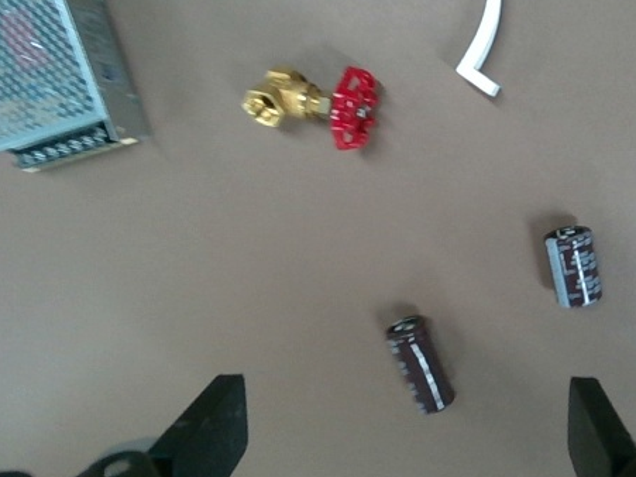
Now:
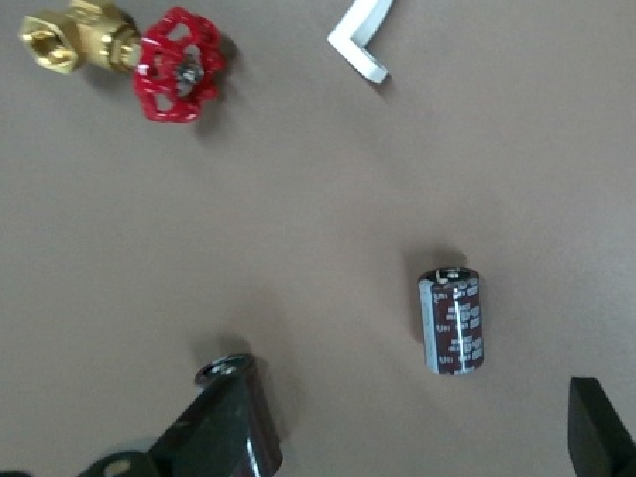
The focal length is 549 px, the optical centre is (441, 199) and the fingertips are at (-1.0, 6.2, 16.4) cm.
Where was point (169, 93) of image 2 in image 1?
[351, 128]
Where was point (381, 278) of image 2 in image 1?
[512, 243]
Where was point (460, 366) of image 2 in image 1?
[585, 300]
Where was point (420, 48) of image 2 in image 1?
[521, 64]
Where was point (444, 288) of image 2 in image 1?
[566, 242]
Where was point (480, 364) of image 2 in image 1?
[600, 297]
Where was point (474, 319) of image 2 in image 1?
[591, 263]
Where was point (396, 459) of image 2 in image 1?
[541, 381]
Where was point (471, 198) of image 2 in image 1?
[574, 172]
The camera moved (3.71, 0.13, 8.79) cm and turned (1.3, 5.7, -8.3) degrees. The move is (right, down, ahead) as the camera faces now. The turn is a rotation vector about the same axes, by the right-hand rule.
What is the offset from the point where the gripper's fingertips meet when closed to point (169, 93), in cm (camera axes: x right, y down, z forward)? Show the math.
Match in image 1: (351, 128)
Lens distortion: small
Corrected for the turn = (351, 128) rotated by (-1.3, -5.7, 8.3) degrees = (305, 123)
Disparity in x = 305 - 169 = 136 px
Pixels from centre = 305 - 441 = -136 px
Depth = (focal length * move right - pixels from centre * move ahead) / disparity = (549 * 3.71 - (-136) * 8.79) / 136 = (2036.79 - (-1195.44)) / 136 = 3232.23 / 136 = 23.8 cm
Right of the camera = (x - centre x) * depth / focal length = (169 - 441) * 23.8 / 549 = -11.8 cm
Down from the camera = (y - centre y) * depth / focal length = (93 - 199) * 23.8 / 549 = -4.6 cm
Offset = (right, down, depth) - fingertips = (-11.8, -4.6, 23.8) - (-1.0, 6.2, 16.4) = (-10.8, -10.8, 7.4) cm
If I closed now, would that point be between the fingertips? no
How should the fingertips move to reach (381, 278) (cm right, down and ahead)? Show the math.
Match in image 1: (512, 243)
Lens distortion: small
Corrected for the turn = (512, 243) rotated by (-1.3, -5.7, 8.3) degrees = (449, 261)
Disparity in x = 449 - 381 = 68 px
Pixels from centre = 449 - 441 = 8 px
Depth = (focal length * move right - pixels from centre * move ahead) / disparity = (549 * 3.71 - 8 * 8.79) / 68 = (2036.79 - 70.32) / 68 = 1966.47 / 68 = 28.9 cm
Right of the camera = (x - centre x) * depth / focal length = (381 - 441) * 28.9 / 549 = -3.2 cm
Down from the camera = (y - centre y) * depth / focal length = (278 - 199) * 28.9 / 549 = 4.2 cm
Offset = (right, down, depth) - fingertips = (-3.2, 4.2, 28.9) - (-1.0, 6.2, 16.4) = (-2.2, -2.0, 12.5) cm
If I closed now, would that point be between the fingertips? no
